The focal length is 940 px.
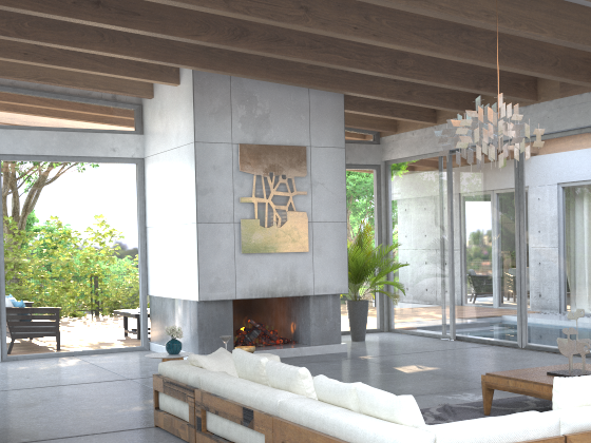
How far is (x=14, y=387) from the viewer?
998cm

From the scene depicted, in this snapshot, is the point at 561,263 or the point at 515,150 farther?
the point at 561,263

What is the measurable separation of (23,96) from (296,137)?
366 centimetres

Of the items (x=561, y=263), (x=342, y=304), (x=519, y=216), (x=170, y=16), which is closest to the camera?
(x=170, y=16)

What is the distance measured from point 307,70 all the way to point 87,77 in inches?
119

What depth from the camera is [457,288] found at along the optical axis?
43.7ft

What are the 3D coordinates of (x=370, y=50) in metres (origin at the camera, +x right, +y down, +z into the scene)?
(0.84, -1.90, 10.46)

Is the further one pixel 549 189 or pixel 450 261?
pixel 450 261

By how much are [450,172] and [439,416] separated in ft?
21.5

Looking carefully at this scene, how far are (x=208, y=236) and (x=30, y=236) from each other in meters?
2.72

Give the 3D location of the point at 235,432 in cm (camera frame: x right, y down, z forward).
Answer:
(-38, 134, 594)

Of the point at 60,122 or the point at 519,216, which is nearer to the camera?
the point at 519,216

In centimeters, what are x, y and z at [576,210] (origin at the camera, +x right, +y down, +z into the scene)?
(338, -14, 1104)

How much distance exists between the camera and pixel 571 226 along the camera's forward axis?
36.5ft

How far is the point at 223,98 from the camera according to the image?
11.6m

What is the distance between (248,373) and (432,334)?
25.8 ft

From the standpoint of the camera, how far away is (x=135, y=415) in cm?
804

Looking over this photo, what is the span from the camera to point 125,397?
9057 millimetres

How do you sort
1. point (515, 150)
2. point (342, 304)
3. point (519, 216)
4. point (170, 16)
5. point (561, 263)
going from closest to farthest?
1. point (515, 150)
2. point (170, 16)
3. point (561, 263)
4. point (519, 216)
5. point (342, 304)

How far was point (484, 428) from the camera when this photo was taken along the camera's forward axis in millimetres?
4373

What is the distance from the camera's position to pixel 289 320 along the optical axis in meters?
12.7

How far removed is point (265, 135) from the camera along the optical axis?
1184cm

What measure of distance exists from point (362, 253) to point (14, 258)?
15.6ft
